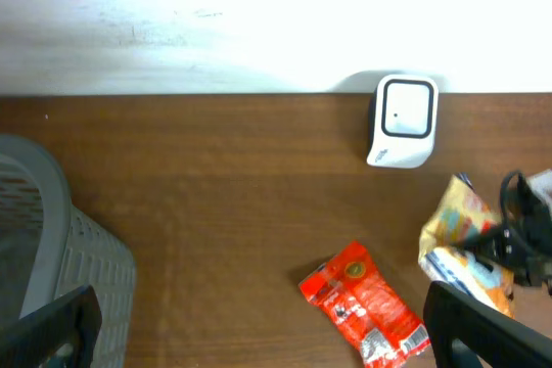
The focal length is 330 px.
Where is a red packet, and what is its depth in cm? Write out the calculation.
Position in the image: (343, 287)
Edge pixels: (340, 333), (393, 291)
Apparent span = sqrt((393 - 340)^2 + (333 - 291)^2) = 68 px
Physical span ≈ 9.1 cm
Distance = focal length * physical span / apparent span = 330 * 9.1 / 68 = 44.2 cm
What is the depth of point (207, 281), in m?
0.492
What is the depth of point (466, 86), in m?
0.579
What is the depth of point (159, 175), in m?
0.547
